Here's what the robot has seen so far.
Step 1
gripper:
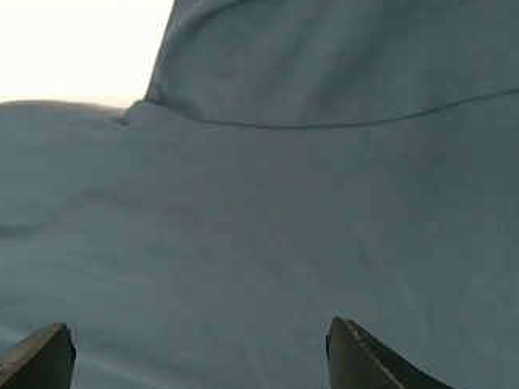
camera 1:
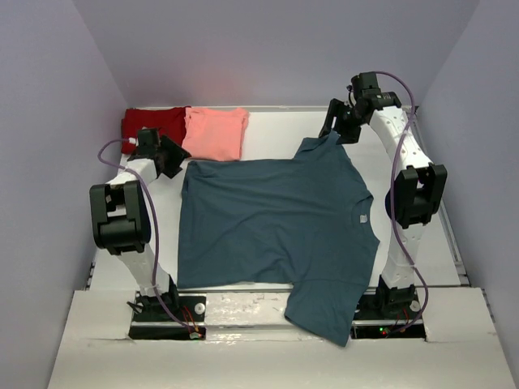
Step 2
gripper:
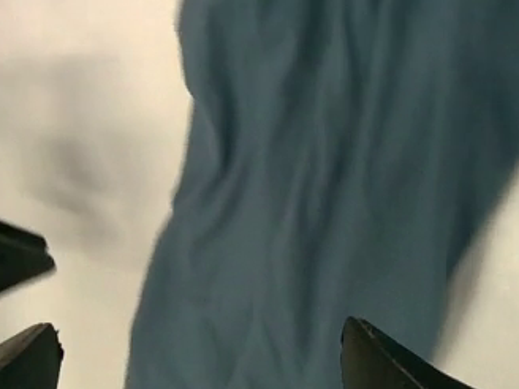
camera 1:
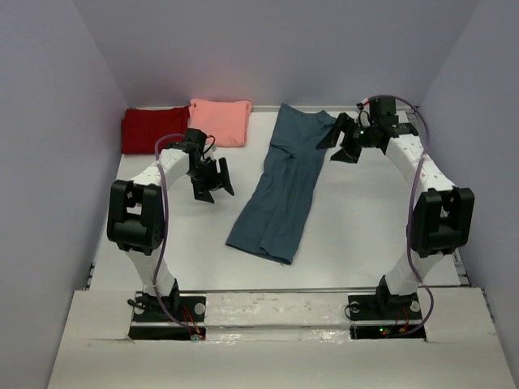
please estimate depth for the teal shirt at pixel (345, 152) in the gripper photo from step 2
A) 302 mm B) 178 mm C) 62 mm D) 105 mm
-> A
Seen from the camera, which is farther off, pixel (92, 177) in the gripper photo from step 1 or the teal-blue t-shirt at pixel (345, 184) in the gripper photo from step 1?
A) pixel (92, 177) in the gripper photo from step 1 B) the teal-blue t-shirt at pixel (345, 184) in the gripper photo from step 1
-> A
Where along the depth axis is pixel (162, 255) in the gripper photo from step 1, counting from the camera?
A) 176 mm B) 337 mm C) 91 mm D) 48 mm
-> B
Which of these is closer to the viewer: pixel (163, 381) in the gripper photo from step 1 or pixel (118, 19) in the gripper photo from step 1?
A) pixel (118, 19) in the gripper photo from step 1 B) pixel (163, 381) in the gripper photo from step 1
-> A
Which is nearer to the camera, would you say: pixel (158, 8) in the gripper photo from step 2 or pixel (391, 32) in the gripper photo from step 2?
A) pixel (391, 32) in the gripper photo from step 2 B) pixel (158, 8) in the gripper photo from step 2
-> A
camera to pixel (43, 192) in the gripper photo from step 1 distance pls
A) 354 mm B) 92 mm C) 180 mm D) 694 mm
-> A
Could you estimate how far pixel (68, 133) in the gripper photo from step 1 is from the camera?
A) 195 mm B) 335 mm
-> B
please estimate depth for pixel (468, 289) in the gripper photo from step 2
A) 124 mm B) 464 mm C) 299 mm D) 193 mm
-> C
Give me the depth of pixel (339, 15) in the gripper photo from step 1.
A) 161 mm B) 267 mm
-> B
